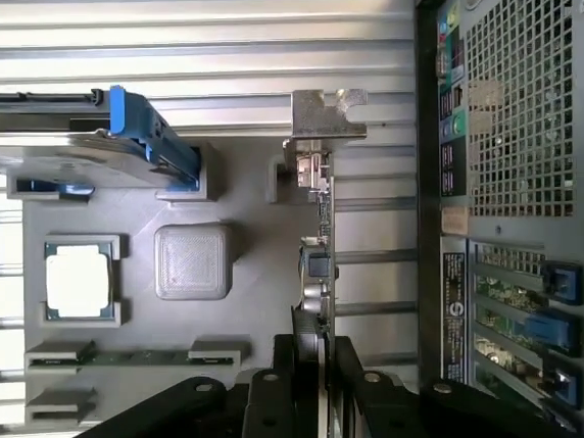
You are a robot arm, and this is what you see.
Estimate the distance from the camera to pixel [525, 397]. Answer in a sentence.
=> In this image, the depth of pixel [525, 397] is roughly 19.6 centimeters.
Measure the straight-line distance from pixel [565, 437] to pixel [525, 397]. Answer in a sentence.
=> Pixel [565, 437] and pixel [525, 397] sit about 13.7 centimeters from each other.
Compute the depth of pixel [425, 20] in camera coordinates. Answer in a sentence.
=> By my estimate, pixel [425, 20] is 28.2 centimeters from the camera.
